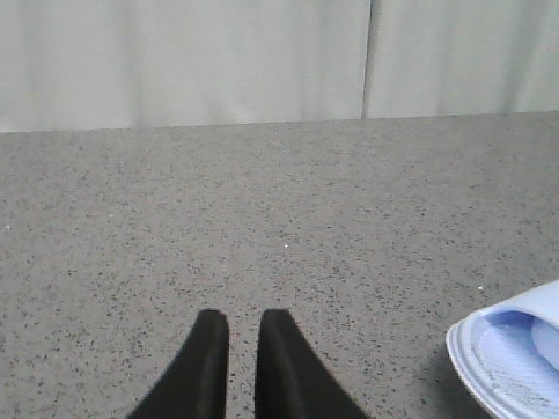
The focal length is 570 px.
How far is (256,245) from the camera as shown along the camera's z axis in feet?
1.322

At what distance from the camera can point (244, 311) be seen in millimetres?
340

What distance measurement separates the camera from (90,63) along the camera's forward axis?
542 mm

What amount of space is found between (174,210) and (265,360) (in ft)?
1.157

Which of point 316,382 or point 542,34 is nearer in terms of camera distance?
point 316,382

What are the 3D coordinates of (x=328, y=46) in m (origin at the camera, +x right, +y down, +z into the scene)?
(0.051, -0.172, 0.602)

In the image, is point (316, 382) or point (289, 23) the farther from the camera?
point (289, 23)

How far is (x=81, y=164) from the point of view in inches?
19.78

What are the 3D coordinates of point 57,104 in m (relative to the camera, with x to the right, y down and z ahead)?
(-0.220, -0.103, 0.551)

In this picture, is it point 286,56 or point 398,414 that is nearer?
point 398,414

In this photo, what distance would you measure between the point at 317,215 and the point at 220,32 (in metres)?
0.236

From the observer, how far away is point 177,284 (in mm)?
359

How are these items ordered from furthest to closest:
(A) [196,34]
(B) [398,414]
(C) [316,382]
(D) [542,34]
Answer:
(D) [542,34]
(A) [196,34]
(B) [398,414]
(C) [316,382]

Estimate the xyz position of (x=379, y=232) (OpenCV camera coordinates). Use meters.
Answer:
(0.074, 0.017, 0.429)

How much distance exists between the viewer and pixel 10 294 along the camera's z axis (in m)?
0.340

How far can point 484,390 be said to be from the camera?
0.247 m

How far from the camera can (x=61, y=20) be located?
20.22 inches

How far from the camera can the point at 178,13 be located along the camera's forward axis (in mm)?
553

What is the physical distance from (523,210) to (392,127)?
190mm

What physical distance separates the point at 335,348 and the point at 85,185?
0.263 m

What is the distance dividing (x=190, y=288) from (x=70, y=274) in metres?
0.079

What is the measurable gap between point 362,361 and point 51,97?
404 millimetres

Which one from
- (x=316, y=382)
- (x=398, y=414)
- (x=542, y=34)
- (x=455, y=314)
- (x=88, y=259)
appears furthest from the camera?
(x=542, y=34)
